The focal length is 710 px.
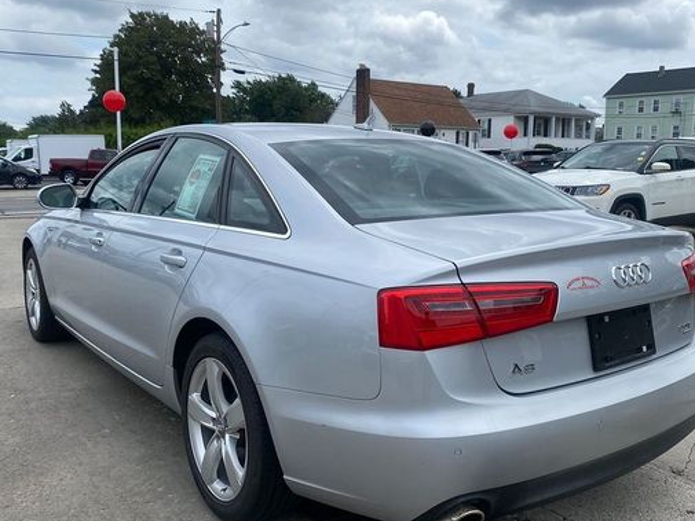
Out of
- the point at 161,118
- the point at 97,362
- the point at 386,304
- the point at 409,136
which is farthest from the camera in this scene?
the point at 161,118

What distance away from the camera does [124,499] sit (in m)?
3.10

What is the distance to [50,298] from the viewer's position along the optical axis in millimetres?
4993

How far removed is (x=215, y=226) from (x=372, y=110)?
170ft

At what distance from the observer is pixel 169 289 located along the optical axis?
124 inches

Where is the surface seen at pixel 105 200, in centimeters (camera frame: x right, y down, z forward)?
(-146, -37, 436)

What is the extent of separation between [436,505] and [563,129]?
225ft

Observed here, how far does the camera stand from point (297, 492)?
249 cm

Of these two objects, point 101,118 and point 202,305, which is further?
point 101,118

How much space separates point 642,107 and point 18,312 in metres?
75.6

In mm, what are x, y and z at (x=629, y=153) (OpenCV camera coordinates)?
(4386, -1669, 10935)

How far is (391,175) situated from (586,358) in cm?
120

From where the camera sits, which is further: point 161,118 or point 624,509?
point 161,118

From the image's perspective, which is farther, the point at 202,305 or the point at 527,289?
the point at 202,305

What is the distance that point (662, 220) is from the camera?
10.7 m

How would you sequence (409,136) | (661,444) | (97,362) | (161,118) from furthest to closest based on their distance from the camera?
(161,118) → (97,362) → (409,136) → (661,444)

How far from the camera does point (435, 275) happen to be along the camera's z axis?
214cm

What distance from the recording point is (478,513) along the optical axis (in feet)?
7.01

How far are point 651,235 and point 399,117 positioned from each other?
5236cm

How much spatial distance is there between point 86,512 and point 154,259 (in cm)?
112

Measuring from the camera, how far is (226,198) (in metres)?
3.12

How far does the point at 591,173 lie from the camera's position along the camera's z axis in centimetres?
1033

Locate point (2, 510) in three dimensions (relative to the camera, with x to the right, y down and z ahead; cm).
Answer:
(-144, 104, 301)
